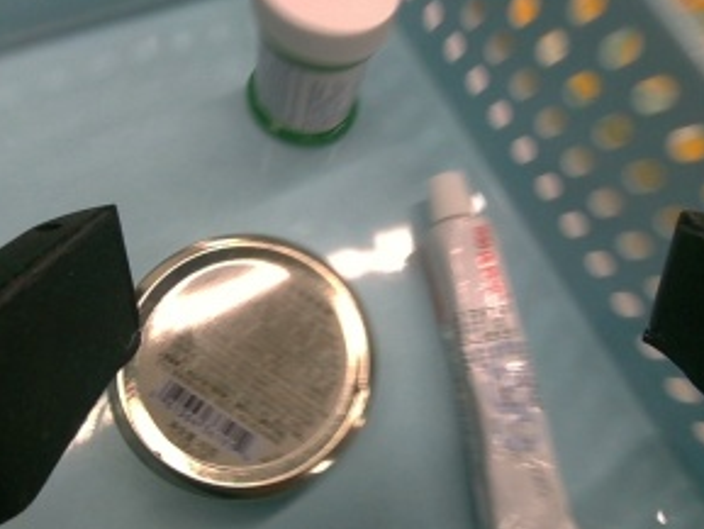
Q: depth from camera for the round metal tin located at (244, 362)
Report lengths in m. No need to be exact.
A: 0.14 metres
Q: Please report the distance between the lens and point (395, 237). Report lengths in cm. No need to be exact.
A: 18 centimetres
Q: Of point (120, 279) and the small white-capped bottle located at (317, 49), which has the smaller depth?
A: Point (120, 279)
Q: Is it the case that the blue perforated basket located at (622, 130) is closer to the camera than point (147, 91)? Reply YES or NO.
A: YES
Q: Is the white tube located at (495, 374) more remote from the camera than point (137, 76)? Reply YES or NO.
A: NO
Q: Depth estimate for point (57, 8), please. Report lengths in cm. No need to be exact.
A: 18 centimetres
